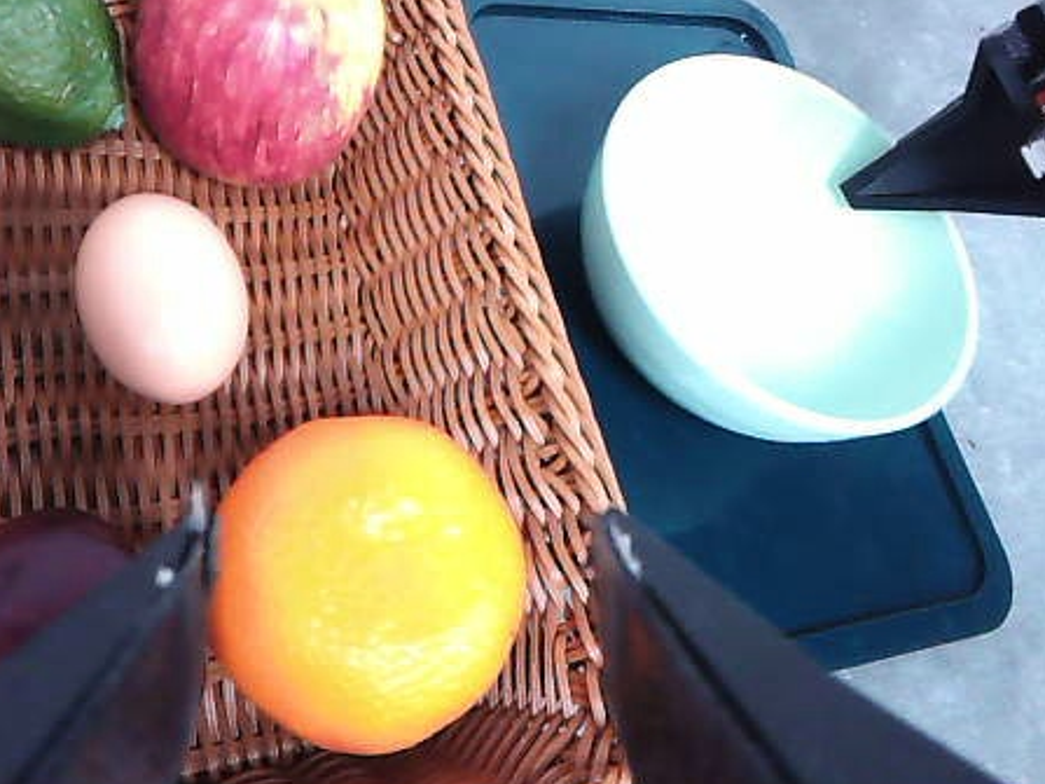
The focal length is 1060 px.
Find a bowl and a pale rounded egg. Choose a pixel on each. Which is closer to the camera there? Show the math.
Bowl: pixel (793, 314), depth ~ 39.3 cm
Pale rounded egg: pixel (160, 284), depth ~ 26.8 cm
Comparison: 26.8 < 39.3
Closer: pale rounded egg
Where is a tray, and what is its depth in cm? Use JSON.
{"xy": [861, 541], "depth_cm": 37.0}
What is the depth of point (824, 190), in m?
0.395
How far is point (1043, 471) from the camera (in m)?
0.420
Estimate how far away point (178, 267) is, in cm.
27.1
